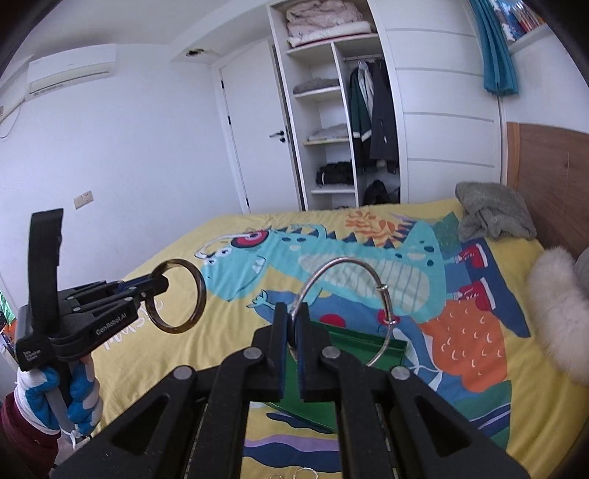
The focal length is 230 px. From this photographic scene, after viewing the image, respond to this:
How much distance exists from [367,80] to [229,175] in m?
1.883

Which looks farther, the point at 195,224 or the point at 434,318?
the point at 195,224

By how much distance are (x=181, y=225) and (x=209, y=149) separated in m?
0.901

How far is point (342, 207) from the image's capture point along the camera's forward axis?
183.7 cm

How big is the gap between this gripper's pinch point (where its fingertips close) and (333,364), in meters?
0.058

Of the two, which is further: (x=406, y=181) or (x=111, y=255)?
(x=111, y=255)

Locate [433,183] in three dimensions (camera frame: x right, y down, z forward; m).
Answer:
(0.905, -0.413, 1.199)

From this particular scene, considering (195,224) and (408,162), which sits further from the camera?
(195,224)

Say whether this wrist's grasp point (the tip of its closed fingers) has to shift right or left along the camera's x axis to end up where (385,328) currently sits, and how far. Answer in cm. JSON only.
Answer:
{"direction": "right", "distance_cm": 21.3}

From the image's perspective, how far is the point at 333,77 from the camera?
1381 millimetres

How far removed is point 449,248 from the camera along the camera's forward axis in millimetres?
646

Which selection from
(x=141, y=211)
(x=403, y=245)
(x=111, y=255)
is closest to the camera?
(x=403, y=245)

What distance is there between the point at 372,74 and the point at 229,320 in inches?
64.35

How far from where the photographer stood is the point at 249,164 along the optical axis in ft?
7.795

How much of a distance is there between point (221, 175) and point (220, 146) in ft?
1.158

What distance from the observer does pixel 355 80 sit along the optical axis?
119.4cm

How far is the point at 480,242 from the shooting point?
0.538 meters

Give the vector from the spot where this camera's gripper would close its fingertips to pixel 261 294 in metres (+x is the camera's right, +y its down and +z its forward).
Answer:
(-0.090, 0.103, 0.534)

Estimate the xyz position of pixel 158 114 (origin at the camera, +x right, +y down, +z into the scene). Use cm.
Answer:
(-124.4, -124.9, 157.3)

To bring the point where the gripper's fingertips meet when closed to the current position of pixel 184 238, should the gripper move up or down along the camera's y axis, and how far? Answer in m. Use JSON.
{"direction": "up", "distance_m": 0.095}

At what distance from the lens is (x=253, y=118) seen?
78.56 inches

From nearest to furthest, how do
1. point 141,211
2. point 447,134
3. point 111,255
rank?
point 447,134, point 111,255, point 141,211

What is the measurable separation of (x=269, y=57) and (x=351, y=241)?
1875 mm

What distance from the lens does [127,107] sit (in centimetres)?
127.2

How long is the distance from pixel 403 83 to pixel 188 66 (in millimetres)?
2179

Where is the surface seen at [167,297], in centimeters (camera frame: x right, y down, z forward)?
(-45.7, 18.2, 73.1)

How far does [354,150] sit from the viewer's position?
1411mm
